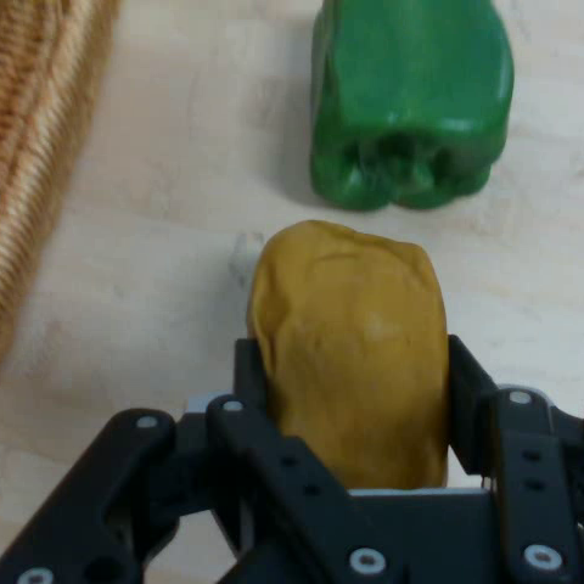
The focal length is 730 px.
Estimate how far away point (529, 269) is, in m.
0.271
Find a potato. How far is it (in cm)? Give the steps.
Location: (349, 346)
Endpoints: (262, 354), (448, 354)
Size in the image = 448 − 262 = 186 px
Physical size ≈ 4.5 cm
Depth = focal length × physical size ÷ size in the image = 730 × 4.5 ÷ 186 = 17.7 cm
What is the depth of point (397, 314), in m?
0.180
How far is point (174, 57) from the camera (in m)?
0.312
